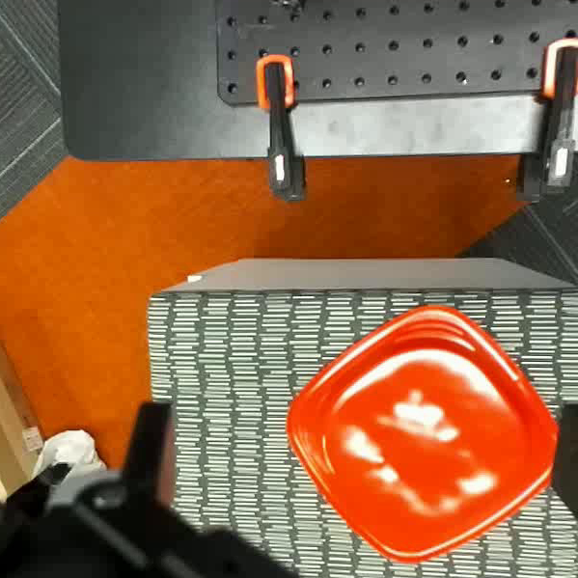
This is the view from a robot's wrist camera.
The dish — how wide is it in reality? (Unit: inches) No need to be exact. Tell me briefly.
About 10 inches.
